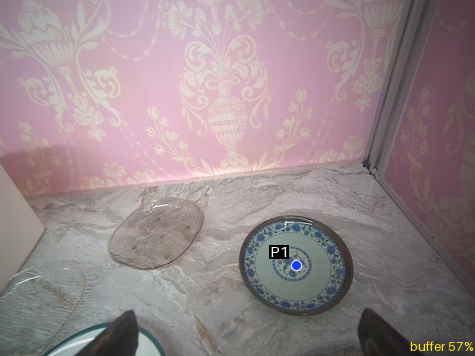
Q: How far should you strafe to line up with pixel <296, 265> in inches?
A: Right 2.9 in.
